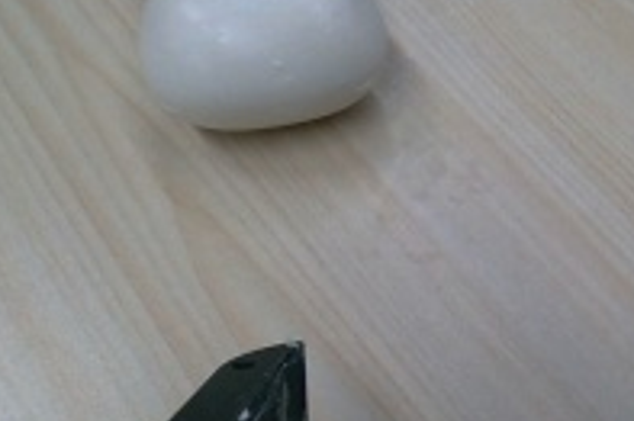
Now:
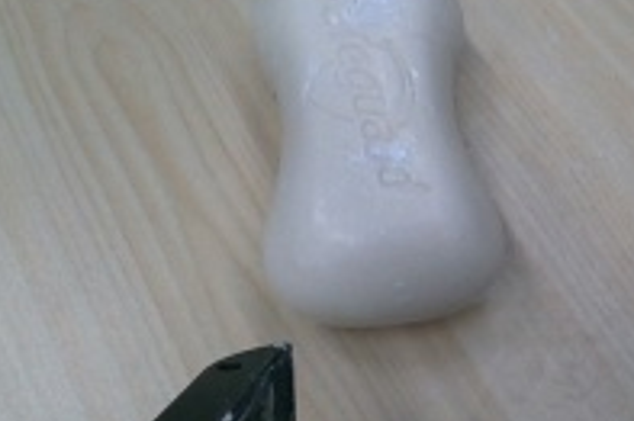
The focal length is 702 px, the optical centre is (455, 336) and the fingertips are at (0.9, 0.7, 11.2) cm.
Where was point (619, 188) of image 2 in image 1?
[506, 3]
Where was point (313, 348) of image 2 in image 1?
[204, 162]
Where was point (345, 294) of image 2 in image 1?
[221, 77]
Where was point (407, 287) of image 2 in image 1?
[285, 66]
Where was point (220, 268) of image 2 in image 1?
[106, 102]
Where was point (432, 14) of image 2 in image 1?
out of view
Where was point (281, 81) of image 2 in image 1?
out of view
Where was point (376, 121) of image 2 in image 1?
out of view
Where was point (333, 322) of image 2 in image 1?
[214, 123]
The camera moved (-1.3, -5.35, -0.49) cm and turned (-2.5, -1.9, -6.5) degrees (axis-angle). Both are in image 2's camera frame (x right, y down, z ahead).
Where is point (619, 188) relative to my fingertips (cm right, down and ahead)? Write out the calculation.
Match in image 1: (506, 3)
Lens distortion: small
Corrected for the turn = (506, 3) rotated by (2.5, 1.9, 6.5) degrees = (571, -27)
Shift in y = -27 - 188 = -215 px
Pixels from centre = -27 - 336 = -363 px
Depth = (focal length * move down - pixels from centre * move ahead) / shift = (702 * (-5.35) - (-363) * (-0.49)) / (-215) = (-3755.7 - 177.87) / (-215) = -3933.57 / (-215) = 18.3 cm
Right of the camera = (x - centre x) * depth / focal length = (619 - 455) * 18.3 / 702 = 4.3 cm
Down from the camera = (y - centre y) * depth / focal length = (188 - 336) * 18.3 / 702 = -3.9 cm
From the fingertips = (right, down, depth) - fingertips = (4.3, -3.9, 18.3) - (0.9, 0.7, 11.2) = (3.4, -4.6, 7.1) cm
Between the fingers? no
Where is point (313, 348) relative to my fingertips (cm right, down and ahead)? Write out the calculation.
Match in image 1: (204, 162)
Lens distortion: small
Corrected for the turn = (204, 162) rotated by (2.5, 1.9, 6.5) degrees = (250, 105)
Shift in y = 105 - 348 = -243 px
Pixels from centre = 105 - 336 = -231 px
Depth = (focal length * move down - pixels from centre * move ahead) / shift = (702 * (-5.35) - (-231) * (-0.49)) / (-243) = (-3755.7 - 113.19) / (-243) = -3868.89 / (-243) = 15.9 cm
Right of the camera = (x - centre x) * depth / focal length = (313 - 455) * 15.9 / 702 = -3.2 cm
Down from the camera = (y - centre y) * depth / focal length = (348 - 336) * 15.9 / 702 = 0.3 cm
From the fingertips = (right, down, depth) - fingertips = (-3.2, 0.3, 15.9) - (0.9, 0.7, 11.2) = (-4.1, -0.4, 4.7) cm
Between the fingers? no
